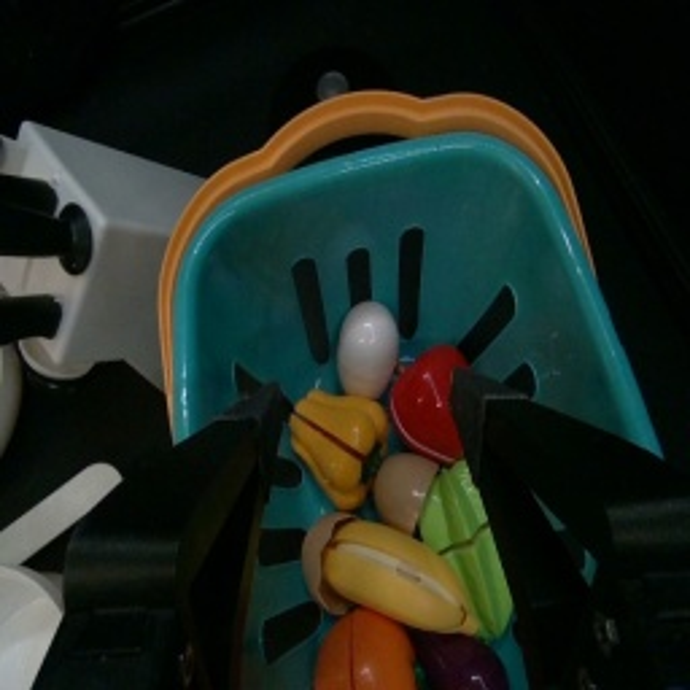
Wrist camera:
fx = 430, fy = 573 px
The photo places the spot at x=421, y=607 at a depth of 207mm.
The spot at x=475, y=79 and the spot at x=621, y=300 sit about 184mm from each other.
The camera's distance to the spot at x=621, y=300 comes out to 314mm.
The distance between the lens and the spot at x=346, y=451 is 245mm.
The camera sees the spot at x=419, y=109 at a depth of 201mm.
